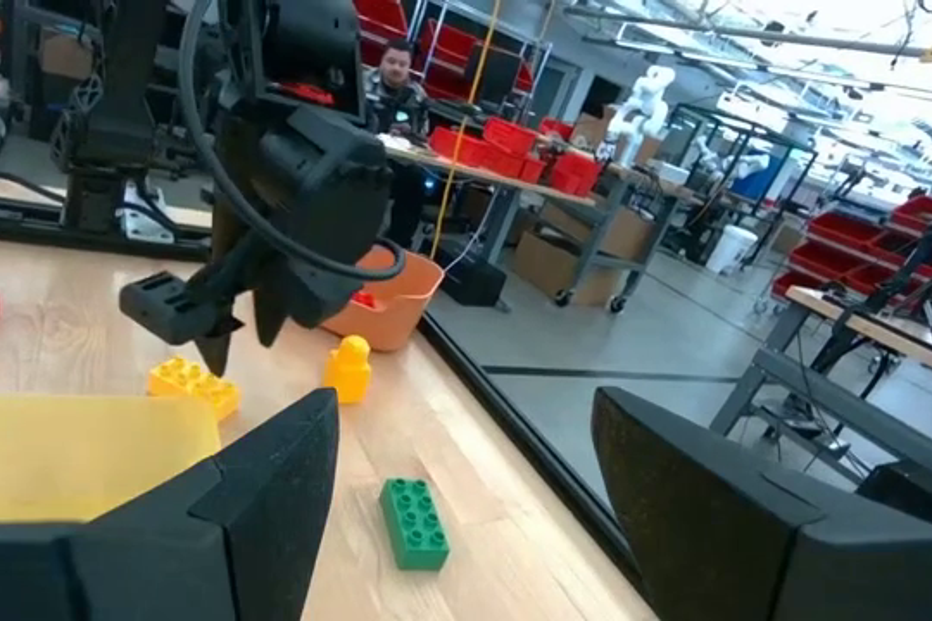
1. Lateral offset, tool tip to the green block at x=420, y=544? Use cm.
Roughly 0.4 cm to the left.
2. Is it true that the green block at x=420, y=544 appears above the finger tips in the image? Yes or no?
No.
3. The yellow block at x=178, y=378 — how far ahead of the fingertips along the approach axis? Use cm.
About 27.7 cm, forward only.
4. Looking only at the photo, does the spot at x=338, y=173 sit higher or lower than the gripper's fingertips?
The spot at x=338, y=173 is higher in the photo.
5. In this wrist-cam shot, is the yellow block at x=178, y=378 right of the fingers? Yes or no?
No
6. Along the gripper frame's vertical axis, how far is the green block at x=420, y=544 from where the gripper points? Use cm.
The gripper's vertical error to the green block at x=420, y=544, expressed in its own frame, is 20.7 cm down.
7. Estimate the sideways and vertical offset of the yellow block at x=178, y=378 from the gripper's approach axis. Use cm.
It's 18.5 cm to the left and 13.6 cm down.
